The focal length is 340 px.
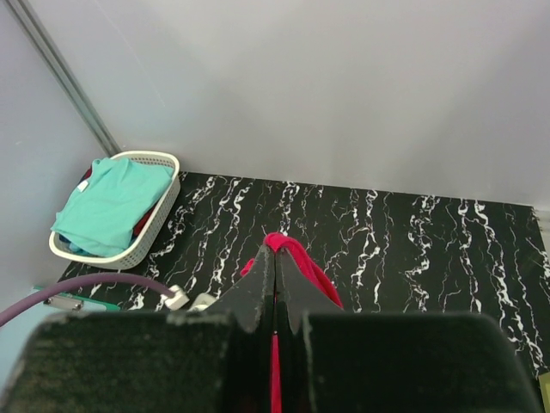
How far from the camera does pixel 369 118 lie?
2.353ft

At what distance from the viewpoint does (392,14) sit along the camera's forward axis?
21.66 inches

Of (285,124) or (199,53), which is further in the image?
(285,124)

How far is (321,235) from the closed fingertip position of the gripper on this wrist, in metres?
0.678

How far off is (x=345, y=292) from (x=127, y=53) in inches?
31.89

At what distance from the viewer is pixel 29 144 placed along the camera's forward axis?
75.5 centimetres

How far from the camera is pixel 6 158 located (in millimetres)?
712

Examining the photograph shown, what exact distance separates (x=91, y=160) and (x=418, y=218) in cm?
88.3

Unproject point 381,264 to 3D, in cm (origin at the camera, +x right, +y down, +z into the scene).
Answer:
(22.9, 12.1, 74.9)

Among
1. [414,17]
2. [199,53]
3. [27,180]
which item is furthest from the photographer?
[27,180]

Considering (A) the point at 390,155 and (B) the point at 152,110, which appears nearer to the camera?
(A) the point at 390,155

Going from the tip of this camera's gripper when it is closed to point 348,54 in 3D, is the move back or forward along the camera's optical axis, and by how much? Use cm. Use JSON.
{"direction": "forward", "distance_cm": 47.0}

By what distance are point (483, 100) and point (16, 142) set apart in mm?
965

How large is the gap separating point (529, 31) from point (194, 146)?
74.2 cm

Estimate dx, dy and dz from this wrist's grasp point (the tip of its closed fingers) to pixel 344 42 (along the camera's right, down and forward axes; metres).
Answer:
(0.121, -0.322, 0.455)

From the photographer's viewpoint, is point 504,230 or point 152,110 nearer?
point 504,230

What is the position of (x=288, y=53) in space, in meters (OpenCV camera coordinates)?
(0.019, -0.300, 0.644)

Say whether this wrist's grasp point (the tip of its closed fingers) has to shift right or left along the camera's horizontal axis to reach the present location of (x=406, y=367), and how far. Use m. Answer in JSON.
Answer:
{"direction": "right", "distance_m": 0.017}

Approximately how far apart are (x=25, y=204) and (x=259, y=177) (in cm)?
56.5

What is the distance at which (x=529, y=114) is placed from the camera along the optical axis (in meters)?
0.628

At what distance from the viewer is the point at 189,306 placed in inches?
3.24

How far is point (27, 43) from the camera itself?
72.0cm

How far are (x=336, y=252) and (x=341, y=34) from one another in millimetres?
451

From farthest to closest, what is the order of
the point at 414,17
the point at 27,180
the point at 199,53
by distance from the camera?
1. the point at 27,180
2. the point at 199,53
3. the point at 414,17

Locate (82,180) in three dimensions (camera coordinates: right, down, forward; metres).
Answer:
(-0.522, -0.080, 0.891)

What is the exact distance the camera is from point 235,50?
26.16 inches

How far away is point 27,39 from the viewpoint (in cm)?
72.1
